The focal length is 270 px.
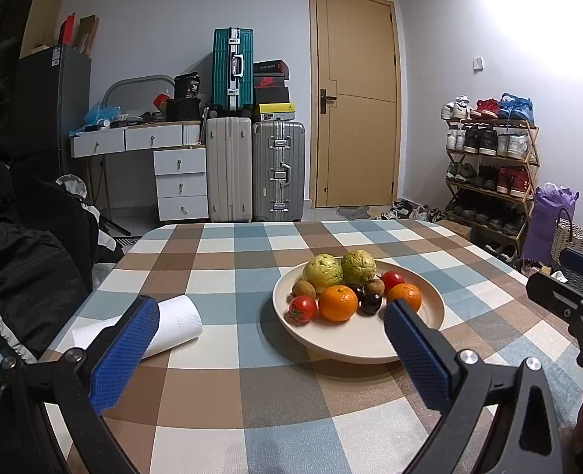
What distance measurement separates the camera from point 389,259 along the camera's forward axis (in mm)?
438

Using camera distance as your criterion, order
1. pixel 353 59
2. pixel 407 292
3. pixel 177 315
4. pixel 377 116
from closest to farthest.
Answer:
pixel 177 315
pixel 407 292
pixel 353 59
pixel 377 116

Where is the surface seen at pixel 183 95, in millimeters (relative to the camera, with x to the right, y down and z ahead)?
(-694, -920, 1487)

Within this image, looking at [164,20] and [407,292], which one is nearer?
[407,292]

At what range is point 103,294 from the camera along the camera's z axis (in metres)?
0.288

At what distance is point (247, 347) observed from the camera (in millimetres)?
244

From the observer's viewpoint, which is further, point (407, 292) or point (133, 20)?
point (133, 20)

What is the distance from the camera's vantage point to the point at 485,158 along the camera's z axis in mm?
1423

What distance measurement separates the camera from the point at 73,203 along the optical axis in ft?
1.749

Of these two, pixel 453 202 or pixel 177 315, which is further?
pixel 453 202

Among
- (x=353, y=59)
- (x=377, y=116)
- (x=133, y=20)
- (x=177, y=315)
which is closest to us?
(x=177, y=315)

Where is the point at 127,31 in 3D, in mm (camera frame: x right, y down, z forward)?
(-1384, -1761, 1486)

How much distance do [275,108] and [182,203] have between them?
91.9cm

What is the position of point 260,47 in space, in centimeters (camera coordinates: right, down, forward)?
(-23.5, -160.1, 186.9)

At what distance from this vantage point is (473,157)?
1.519 meters

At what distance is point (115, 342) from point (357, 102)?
8.587ft

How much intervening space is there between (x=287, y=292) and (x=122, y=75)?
238.5cm

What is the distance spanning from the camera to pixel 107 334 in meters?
0.073

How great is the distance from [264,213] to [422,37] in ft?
7.562

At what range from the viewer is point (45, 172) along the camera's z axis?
1270mm

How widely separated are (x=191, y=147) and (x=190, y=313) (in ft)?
5.260

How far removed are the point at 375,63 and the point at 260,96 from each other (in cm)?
134.2

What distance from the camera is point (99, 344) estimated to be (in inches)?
2.65
